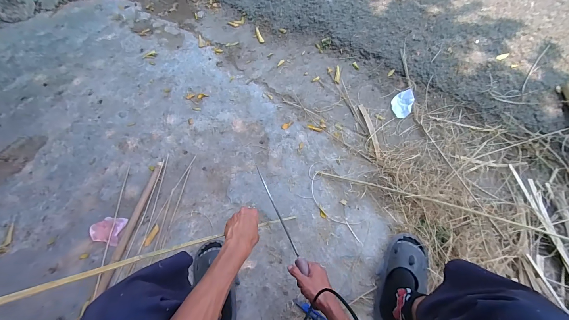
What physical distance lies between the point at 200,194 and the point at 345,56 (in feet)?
3.14

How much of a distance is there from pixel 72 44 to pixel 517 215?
91.18 inches

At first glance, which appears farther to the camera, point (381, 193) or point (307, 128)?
point (307, 128)

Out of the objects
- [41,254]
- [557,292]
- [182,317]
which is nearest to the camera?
[182,317]

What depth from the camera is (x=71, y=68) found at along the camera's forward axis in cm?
142.9

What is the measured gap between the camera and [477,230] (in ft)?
2.83

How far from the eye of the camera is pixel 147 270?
466 mm

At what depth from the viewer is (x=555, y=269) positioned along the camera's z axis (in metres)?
0.83

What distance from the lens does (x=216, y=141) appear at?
117.0cm

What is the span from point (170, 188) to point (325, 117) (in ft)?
2.40

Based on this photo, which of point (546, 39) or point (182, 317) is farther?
point (546, 39)

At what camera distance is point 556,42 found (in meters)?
1.15

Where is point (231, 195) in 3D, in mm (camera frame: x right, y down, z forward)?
(-213, 142, 1032)

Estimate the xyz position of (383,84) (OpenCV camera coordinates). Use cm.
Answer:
(46.1, -35.2, 121.0)

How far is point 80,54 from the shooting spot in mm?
1467

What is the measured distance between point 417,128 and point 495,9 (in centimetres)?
80.9

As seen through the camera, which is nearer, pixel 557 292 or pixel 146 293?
pixel 146 293

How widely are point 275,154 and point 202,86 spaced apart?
569 mm

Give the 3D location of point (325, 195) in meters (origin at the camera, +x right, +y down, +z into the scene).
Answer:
(0.160, 0.139, 0.999)

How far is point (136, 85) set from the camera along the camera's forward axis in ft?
4.41

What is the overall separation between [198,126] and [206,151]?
0.14m

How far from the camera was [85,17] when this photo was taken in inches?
66.06

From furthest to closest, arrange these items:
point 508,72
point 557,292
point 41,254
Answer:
1. point 508,72
2. point 41,254
3. point 557,292
